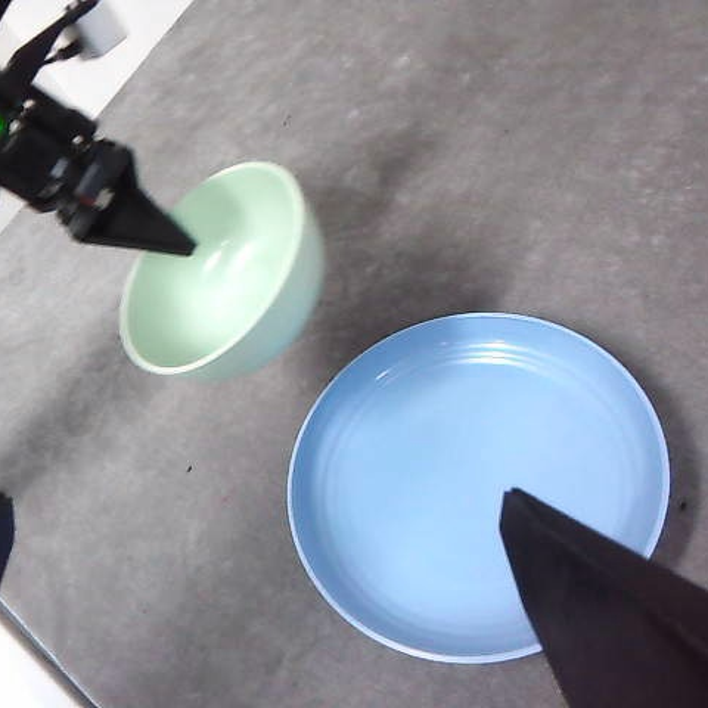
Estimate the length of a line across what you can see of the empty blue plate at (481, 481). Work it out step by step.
Real size ≈ 19.5 cm
Opposite edges: (332, 606), (614, 358)
Size in the image = sqrt((614 - 332)^2 + (606 - 358)^2) = 376 px
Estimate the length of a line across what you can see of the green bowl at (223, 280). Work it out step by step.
Real size ≈ 13.3 cm
Opposite edges: (163, 373), (297, 183)
Size in the image = sqrt((297 - 163)^2 + (373 - 183)^2) = 232 px
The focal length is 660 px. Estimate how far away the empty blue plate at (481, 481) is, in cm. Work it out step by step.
Distance from the camera = focal length * real size / size in the image = 660 * 19.5 / 376 = 34.2 cm
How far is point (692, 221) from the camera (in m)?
0.397
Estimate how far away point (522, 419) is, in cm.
37.7
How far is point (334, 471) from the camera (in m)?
0.408
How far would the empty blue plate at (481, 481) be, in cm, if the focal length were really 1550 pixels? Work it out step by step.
Distance from the camera = focal length * real size / size in the image = 1550 * 19.5 / 376 = 80.4 cm
